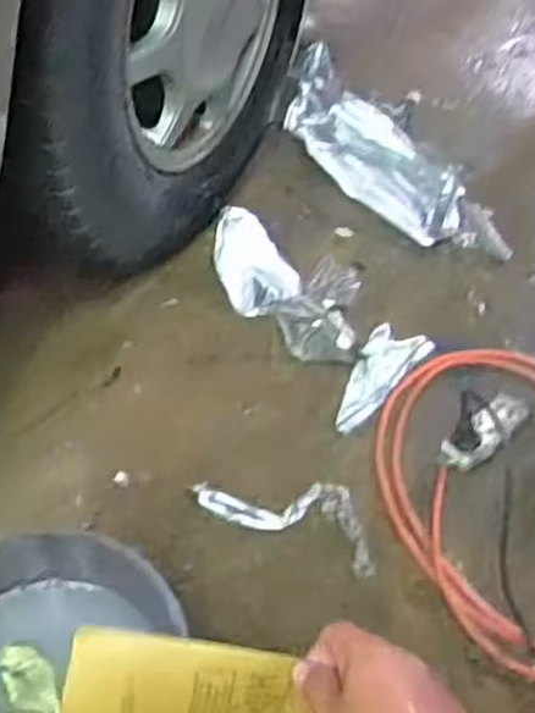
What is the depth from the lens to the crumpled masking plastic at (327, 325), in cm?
113.6
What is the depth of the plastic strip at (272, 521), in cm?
97.0
